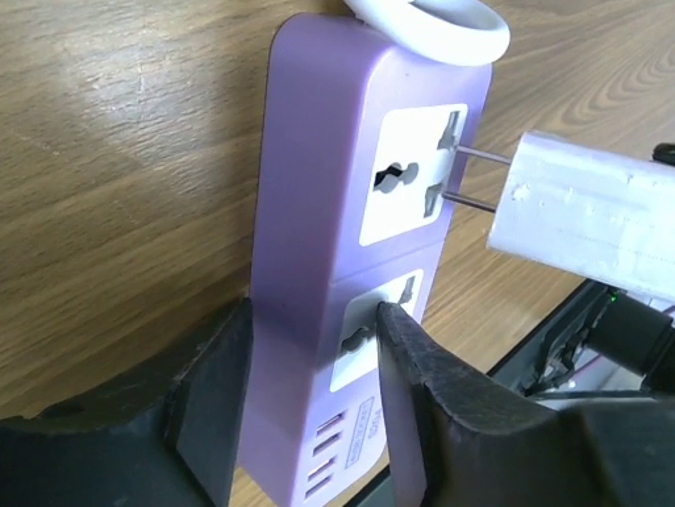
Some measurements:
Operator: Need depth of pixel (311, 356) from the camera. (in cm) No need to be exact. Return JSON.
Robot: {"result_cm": 14}
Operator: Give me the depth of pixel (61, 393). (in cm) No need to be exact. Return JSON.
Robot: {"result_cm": 12}
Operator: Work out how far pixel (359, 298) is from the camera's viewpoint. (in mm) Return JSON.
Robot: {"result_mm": 139}
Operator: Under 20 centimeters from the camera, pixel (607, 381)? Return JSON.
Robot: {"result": false}
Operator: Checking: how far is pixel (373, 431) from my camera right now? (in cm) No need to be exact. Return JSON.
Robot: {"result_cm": 19}
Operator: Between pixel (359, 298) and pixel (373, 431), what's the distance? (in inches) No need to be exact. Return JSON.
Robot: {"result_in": 3}
